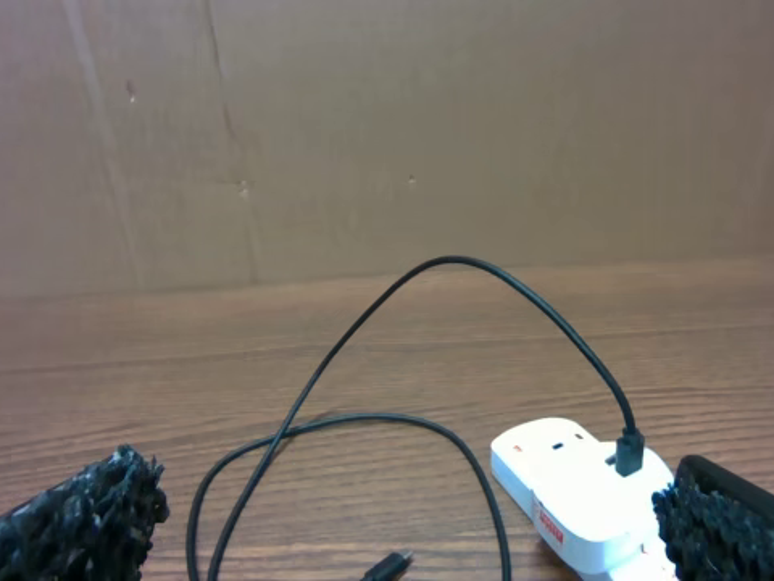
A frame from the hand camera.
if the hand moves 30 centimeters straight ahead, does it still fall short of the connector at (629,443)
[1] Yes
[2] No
2
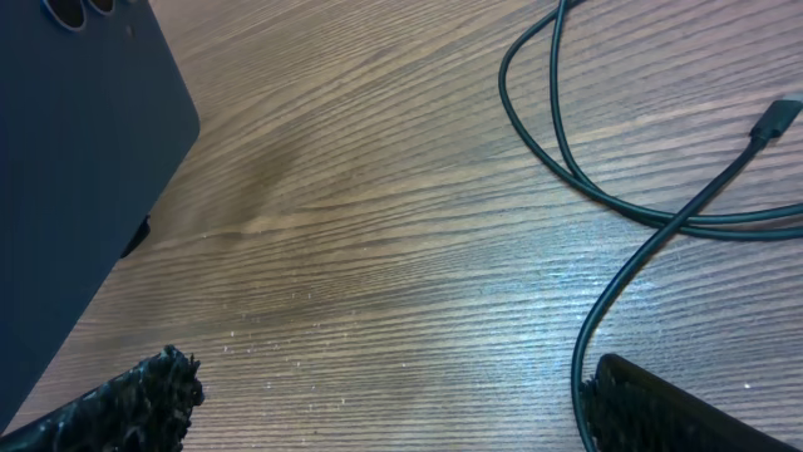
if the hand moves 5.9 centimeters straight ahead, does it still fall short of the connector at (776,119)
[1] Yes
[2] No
1
